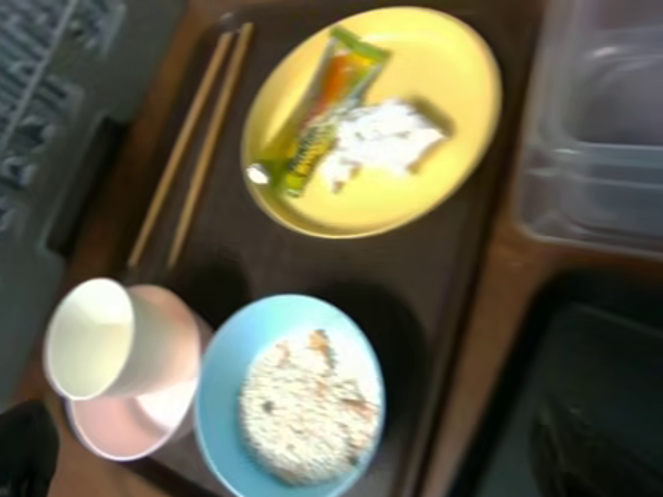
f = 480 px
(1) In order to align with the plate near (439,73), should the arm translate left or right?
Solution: right
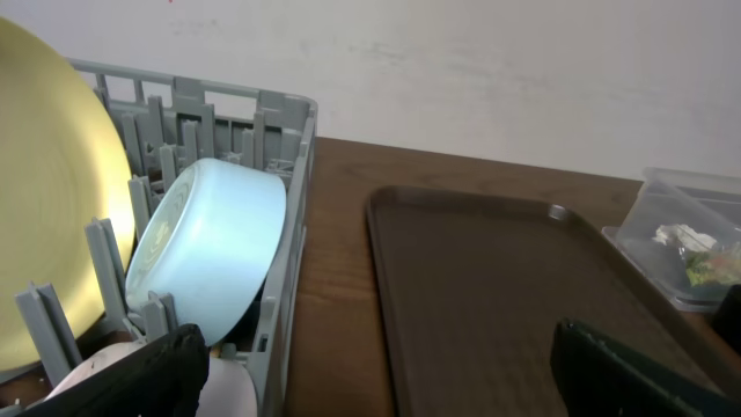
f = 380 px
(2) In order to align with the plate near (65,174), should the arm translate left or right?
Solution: left
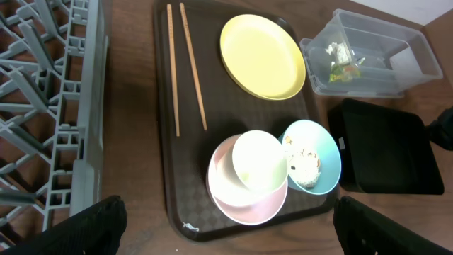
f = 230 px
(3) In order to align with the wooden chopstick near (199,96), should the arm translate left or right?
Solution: left
